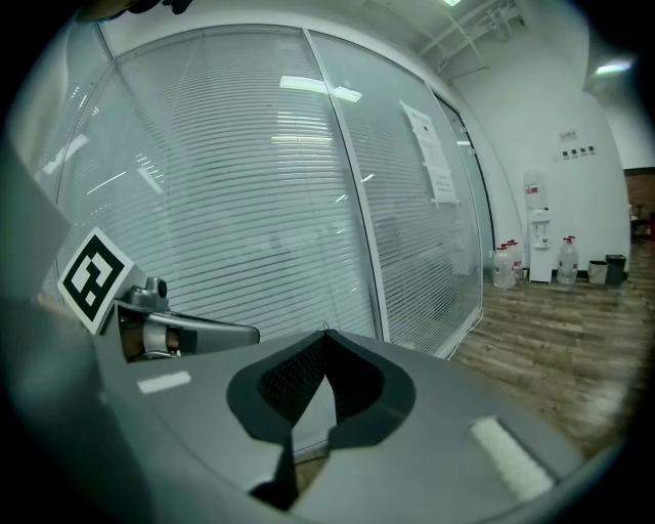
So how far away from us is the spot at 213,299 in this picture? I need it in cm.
37.3 centimetres
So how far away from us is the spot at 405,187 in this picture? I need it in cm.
65.5 centimetres
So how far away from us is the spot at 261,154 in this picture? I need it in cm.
42.1 centimetres
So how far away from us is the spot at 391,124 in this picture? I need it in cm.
63.9 centimetres
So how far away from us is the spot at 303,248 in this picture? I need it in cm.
48.1 centimetres
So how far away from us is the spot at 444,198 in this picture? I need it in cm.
79.2 centimetres
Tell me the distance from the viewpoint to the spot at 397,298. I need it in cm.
63.6 centimetres
